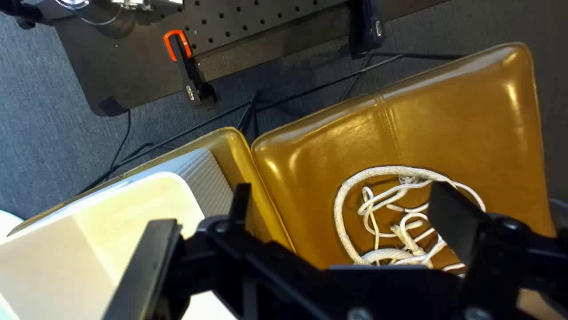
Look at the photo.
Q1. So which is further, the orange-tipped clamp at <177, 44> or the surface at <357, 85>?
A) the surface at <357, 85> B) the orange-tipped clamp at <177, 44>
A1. A) the surface at <357, 85>

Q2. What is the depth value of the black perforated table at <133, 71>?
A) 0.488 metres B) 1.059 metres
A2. A) 0.488 metres

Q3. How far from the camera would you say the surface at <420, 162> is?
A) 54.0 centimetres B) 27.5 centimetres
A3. A) 54.0 centimetres

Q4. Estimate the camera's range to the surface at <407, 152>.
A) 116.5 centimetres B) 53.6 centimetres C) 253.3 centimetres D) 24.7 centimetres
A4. B) 53.6 centimetres

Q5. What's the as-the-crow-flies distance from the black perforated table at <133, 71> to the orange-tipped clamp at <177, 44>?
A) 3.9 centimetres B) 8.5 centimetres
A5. B) 8.5 centimetres

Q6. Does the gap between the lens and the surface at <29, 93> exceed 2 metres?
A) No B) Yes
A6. A) No

